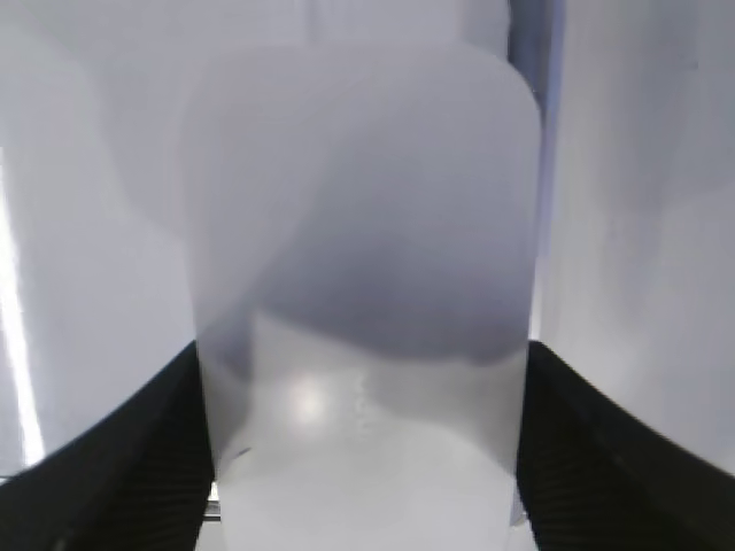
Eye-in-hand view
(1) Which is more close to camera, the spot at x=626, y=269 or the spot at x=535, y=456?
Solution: the spot at x=535, y=456
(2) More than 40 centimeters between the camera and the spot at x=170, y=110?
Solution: no
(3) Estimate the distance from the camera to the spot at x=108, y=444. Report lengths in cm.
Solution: 8.0 centimeters
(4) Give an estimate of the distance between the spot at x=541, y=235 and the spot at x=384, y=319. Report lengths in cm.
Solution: 13.3 centimeters
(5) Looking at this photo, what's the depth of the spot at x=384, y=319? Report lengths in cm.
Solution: 11.1 centimeters
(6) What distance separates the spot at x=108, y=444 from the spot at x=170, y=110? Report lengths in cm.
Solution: 15.4 centimeters
